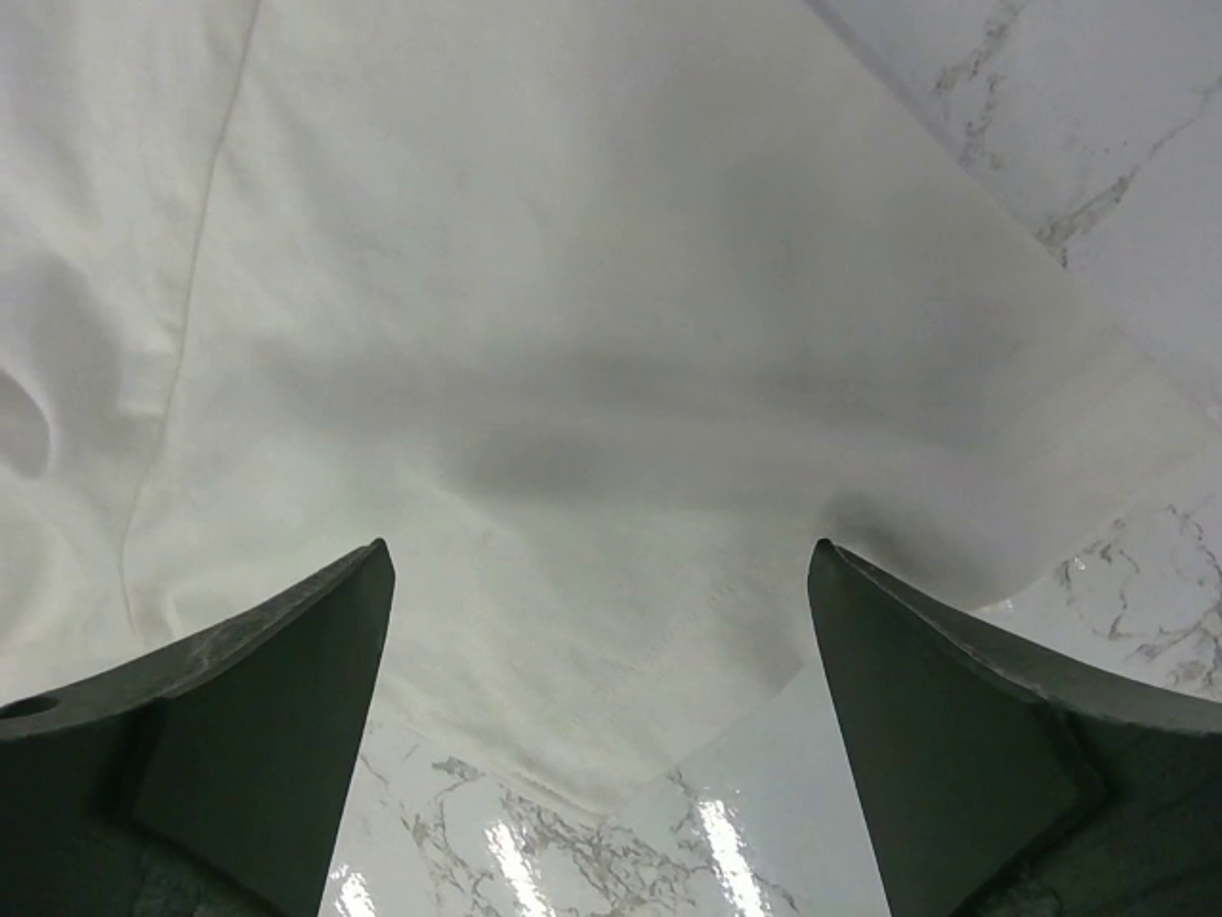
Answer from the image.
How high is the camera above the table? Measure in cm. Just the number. 16
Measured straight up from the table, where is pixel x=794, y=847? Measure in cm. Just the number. 0
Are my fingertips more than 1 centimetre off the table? yes
